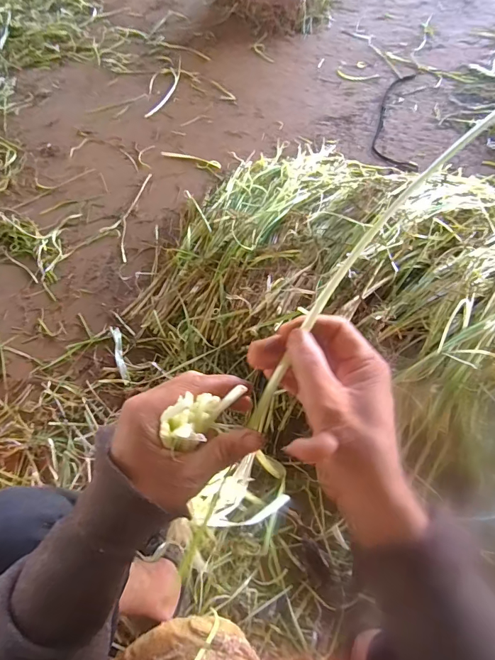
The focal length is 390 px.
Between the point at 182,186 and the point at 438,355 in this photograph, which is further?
the point at 182,186

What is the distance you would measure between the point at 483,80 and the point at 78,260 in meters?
1.512

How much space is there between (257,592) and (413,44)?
189.4 centimetres

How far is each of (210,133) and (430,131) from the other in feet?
2.358

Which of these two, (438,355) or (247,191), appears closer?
(438,355)

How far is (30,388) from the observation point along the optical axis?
89.1 centimetres

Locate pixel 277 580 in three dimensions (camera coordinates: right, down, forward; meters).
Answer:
(0.053, 0.441, 0.693)

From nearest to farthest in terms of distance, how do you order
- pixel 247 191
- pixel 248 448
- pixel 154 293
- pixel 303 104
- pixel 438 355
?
pixel 248 448, pixel 438 355, pixel 154 293, pixel 247 191, pixel 303 104

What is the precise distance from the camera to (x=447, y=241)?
0.809 metres

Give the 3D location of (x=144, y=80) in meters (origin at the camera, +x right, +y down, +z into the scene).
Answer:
(-0.388, -0.938, 1.484)

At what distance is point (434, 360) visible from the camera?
0.717 metres

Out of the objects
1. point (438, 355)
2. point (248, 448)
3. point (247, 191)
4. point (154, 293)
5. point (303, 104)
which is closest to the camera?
point (248, 448)

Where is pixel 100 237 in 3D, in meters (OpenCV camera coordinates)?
(-0.413, -0.260, 1.107)

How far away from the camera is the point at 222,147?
127.0cm

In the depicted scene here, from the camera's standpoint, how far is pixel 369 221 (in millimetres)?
806

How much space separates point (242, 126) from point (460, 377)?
105.4cm

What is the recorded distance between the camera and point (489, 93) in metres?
1.352

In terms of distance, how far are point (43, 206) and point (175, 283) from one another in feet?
1.765

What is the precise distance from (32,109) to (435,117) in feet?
4.617

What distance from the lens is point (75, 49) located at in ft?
5.277

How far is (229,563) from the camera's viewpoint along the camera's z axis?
2.271 feet

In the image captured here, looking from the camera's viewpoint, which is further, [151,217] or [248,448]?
[151,217]

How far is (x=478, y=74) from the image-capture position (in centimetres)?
142.4
